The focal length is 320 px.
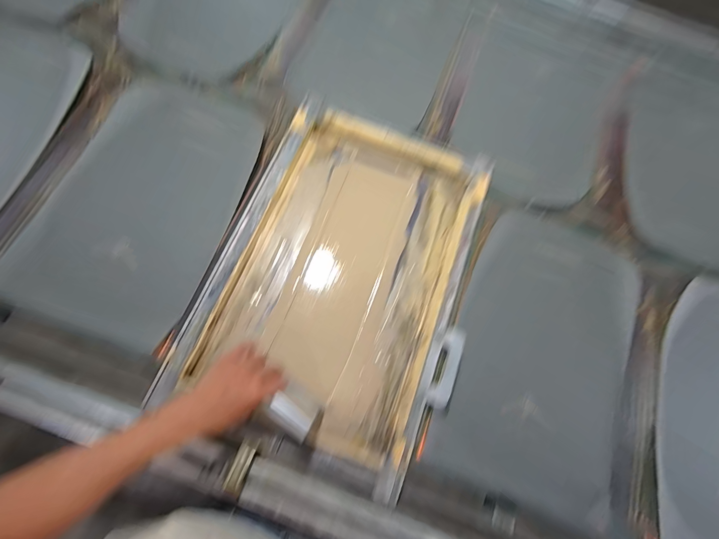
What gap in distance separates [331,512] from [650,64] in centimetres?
125.8

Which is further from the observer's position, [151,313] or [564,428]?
[151,313]

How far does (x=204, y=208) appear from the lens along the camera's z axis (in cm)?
83.4

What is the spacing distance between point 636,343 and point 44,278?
114.3cm

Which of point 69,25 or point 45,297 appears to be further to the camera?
point 69,25

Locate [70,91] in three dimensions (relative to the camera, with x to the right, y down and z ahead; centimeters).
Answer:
(-60.8, -37.5, 68.1)

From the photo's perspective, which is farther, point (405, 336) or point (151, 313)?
point (151, 313)

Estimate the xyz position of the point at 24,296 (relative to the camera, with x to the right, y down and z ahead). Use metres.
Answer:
(-0.617, 0.050, 0.595)

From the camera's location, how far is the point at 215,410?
1.316 feet

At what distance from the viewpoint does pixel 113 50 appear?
720 millimetres

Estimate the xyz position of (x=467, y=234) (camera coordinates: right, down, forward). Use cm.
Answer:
(21.4, -7.0, 64.4)

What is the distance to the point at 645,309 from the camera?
2.131 feet

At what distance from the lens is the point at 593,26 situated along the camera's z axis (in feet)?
2.81

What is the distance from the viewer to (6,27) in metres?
0.74

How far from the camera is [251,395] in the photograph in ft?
1.39

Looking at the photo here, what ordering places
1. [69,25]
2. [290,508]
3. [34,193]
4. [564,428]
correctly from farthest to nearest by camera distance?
[69,25], [34,193], [564,428], [290,508]

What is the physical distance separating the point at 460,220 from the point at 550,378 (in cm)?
34.1

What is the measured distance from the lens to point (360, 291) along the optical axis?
2.018 feet

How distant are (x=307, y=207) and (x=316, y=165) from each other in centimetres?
10.1

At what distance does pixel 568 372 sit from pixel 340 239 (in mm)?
493

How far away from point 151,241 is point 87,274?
0.463 feet

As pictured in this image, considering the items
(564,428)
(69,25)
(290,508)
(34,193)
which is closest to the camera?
(290,508)

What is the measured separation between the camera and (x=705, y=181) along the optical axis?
73.9cm
